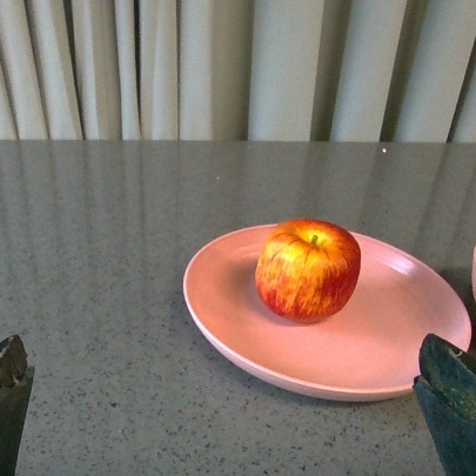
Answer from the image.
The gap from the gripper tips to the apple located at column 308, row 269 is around 215 millimeters.
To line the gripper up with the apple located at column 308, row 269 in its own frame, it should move 79 millimeters right and 96 millimeters down.
